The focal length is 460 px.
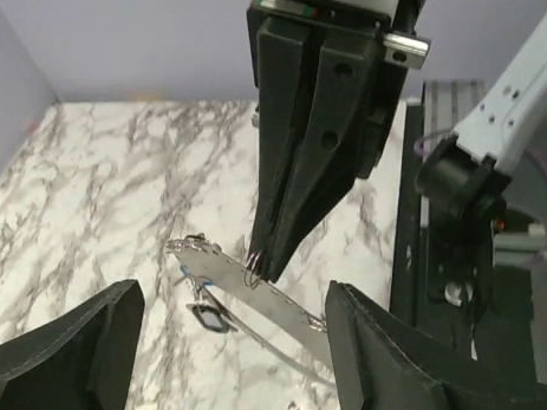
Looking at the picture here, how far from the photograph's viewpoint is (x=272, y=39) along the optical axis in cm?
19.8

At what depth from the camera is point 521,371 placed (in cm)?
48.3

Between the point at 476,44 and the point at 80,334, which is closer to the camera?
the point at 80,334

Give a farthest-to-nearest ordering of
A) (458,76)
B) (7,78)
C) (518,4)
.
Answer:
(7,78) > (458,76) > (518,4)

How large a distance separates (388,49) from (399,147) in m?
0.540

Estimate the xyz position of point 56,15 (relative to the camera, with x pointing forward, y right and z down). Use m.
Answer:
(0.834, -0.391, -0.340)

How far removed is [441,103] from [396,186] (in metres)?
0.190

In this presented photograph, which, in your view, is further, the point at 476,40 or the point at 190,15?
the point at 190,15

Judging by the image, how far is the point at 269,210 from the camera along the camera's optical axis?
232mm

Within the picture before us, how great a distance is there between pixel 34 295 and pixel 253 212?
0.342 metres

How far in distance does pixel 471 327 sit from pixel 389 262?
0.124 meters

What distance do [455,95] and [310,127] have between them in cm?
64.2

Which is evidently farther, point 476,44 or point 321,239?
point 476,44

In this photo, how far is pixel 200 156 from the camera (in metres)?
0.782

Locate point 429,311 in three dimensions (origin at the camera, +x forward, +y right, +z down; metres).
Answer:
(0.543, 0.183, 0.125)

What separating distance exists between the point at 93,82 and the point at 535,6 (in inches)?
30.68

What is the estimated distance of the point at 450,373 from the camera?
0.075 metres

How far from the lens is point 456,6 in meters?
0.696

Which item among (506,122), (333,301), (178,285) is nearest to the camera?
(333,301)

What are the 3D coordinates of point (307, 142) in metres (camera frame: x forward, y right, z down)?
(0.217, 0.016, -0.029)

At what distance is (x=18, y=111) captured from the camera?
0.890m

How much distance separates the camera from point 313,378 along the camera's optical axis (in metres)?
0.507

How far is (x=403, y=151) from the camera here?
71.5cm
